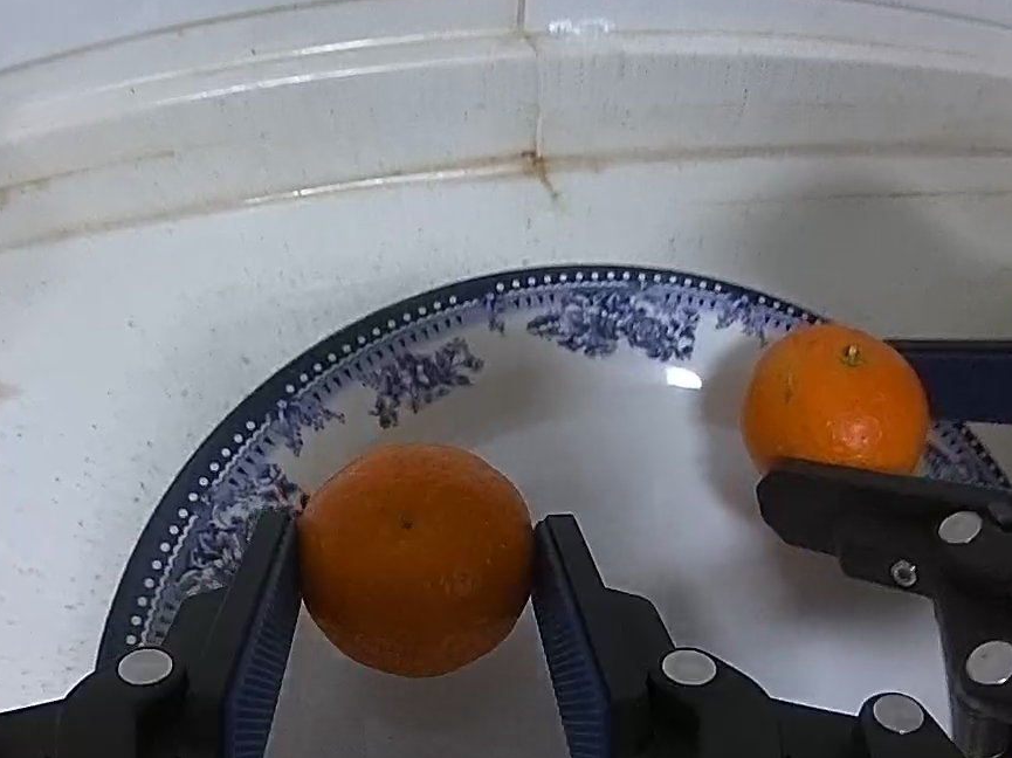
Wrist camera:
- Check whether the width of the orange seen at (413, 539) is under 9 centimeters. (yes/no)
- yes
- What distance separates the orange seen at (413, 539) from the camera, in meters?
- 0.102 meters
